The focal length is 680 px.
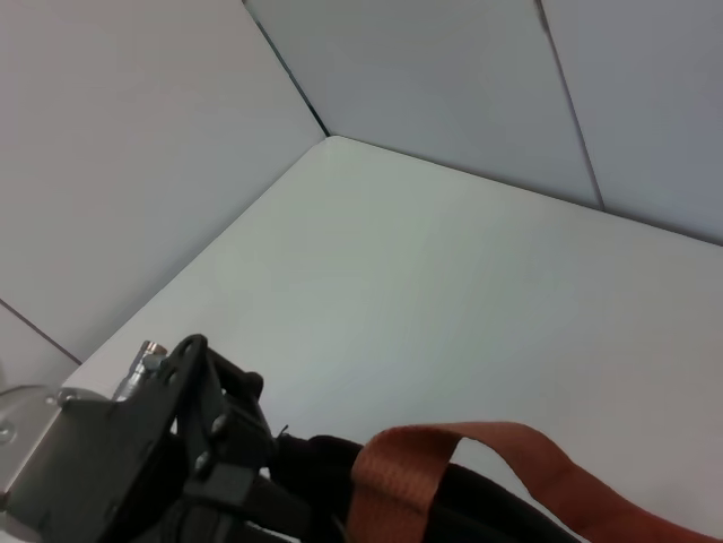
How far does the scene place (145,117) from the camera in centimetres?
76.6

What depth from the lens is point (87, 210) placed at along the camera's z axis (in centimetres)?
76.0

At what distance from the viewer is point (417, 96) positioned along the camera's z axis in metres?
0.66

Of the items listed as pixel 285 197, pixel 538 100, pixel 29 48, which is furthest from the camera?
pixel 285 197

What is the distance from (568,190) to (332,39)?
28.9 cm

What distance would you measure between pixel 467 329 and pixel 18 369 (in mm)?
524

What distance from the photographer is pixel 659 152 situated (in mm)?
471

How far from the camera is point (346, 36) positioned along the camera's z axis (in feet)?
2.23

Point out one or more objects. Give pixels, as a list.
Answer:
- orange strap [524, 451]

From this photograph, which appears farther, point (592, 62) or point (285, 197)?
point (285, 197)

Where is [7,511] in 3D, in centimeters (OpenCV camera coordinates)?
(-13.0, 8.6, 24.8)

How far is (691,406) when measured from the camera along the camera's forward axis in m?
0.42

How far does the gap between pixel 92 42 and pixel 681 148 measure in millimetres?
577

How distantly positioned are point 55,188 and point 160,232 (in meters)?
0.12

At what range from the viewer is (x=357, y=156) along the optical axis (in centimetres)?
80.2

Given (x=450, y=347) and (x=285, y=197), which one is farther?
(x=285, y=197)

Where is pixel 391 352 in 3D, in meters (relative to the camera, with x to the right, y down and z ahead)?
(0.019, 0.066, 0.572)

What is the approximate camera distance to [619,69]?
1.444 ft
